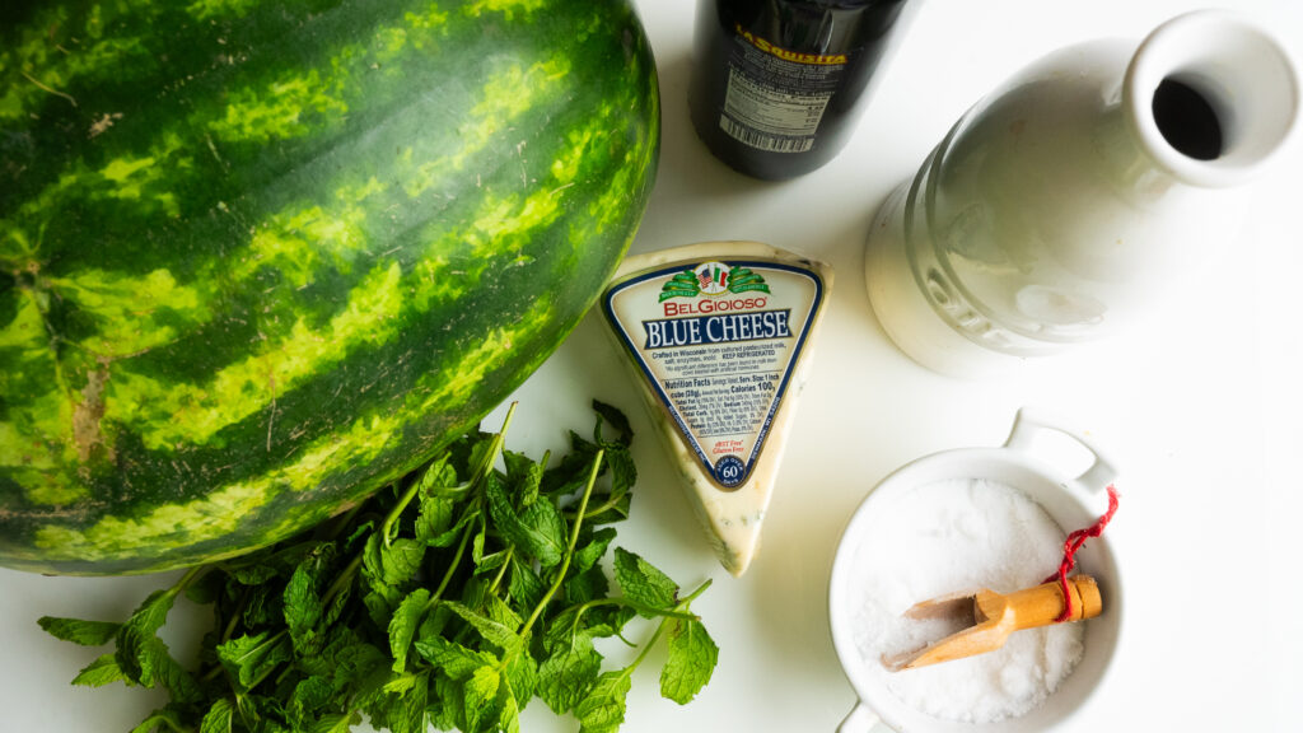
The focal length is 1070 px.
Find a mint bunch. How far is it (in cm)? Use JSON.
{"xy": [421, 606], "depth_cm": 33.5}
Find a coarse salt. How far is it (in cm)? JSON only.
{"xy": [948, 565], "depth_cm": 35.7}
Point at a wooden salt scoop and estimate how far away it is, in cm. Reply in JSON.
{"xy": [994, 617], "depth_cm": 33.4}
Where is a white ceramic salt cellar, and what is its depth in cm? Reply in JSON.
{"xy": [1055, 500], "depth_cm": 34.9}
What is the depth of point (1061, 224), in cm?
27.7
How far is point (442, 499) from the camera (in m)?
0.344
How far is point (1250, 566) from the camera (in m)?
0.394
